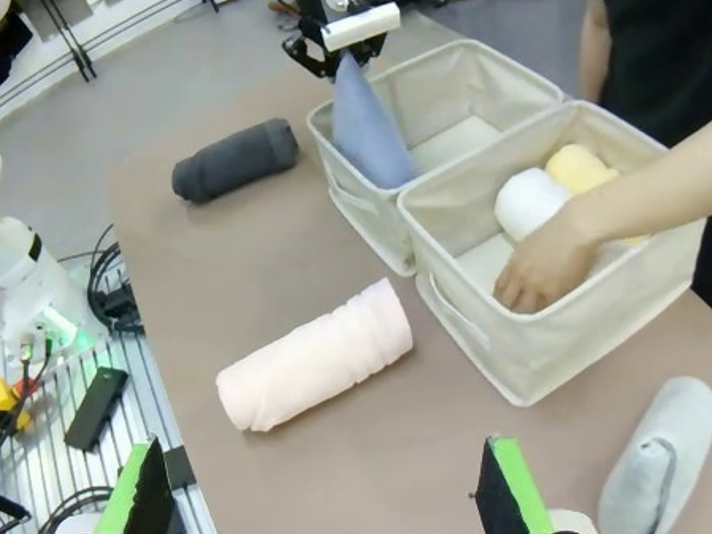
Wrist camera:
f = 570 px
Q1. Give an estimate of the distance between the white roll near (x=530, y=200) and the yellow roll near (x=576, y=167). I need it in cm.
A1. about 8.4 cm

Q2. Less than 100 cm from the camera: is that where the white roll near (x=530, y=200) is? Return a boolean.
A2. true

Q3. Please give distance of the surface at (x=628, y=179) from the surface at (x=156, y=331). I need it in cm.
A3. about 61.1 cm

